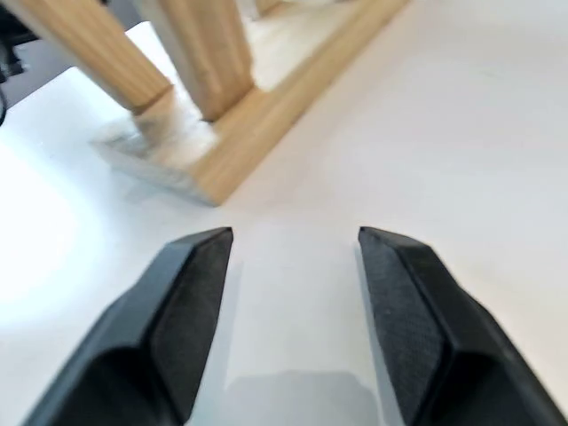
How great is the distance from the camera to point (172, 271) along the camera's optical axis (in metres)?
0.064

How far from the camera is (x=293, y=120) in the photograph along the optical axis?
17.2cm

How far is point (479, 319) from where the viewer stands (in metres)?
0.057

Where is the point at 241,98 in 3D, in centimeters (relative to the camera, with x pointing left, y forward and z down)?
(2.7, 15.7, -7.4)

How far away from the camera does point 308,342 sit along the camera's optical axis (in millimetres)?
93

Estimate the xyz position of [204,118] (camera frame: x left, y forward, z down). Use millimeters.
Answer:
(49, 157, -62)

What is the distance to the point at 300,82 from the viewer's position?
166mm

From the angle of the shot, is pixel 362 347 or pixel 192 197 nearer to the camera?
pixel 362 347

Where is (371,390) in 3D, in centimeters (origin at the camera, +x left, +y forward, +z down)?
(-2.5, 8.1, 4.9)

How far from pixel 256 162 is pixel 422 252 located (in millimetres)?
113

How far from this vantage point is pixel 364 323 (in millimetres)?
92

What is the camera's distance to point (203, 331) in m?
0.077

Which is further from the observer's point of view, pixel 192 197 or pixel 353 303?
pixel 192 197

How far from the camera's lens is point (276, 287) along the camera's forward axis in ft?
0.357

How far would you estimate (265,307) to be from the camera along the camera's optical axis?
0.104m

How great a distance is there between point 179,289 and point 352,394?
0.198ft

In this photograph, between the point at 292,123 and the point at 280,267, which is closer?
the point at 280,267

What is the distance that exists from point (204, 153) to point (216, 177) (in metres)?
0.014

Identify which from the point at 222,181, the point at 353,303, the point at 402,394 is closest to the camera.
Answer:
the point at 402,394

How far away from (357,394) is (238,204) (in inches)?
3.93

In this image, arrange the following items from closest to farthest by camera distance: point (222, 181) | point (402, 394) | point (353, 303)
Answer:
point (402, 394) → point (353, 303) → point (222, 181)

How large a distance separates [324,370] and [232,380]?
0.106 ft

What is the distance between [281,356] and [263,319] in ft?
0.050
